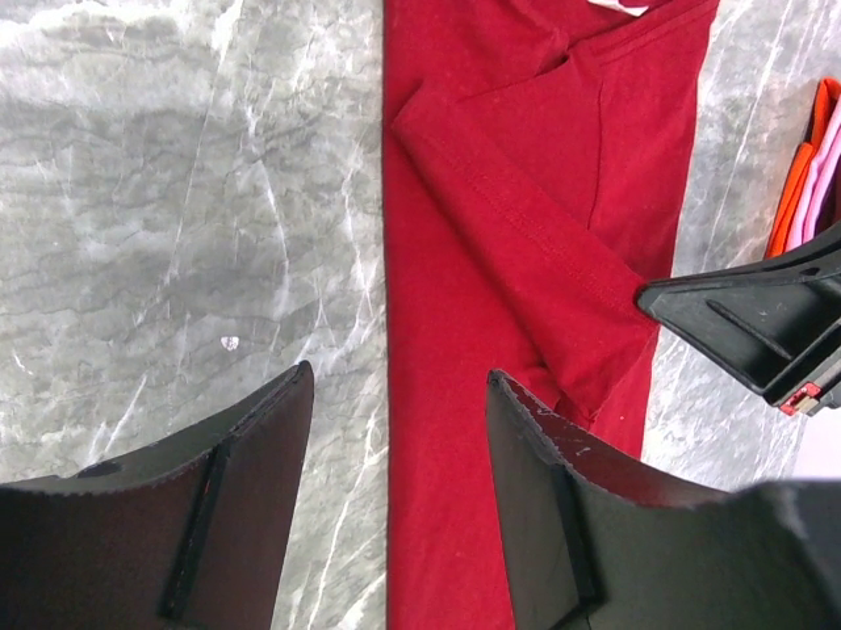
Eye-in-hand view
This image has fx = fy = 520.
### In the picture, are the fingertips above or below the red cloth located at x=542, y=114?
below

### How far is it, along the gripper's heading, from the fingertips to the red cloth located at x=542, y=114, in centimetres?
17.2cm

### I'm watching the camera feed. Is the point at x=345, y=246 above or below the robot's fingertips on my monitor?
above

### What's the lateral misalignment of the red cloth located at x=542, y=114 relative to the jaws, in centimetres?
right 6.8cm

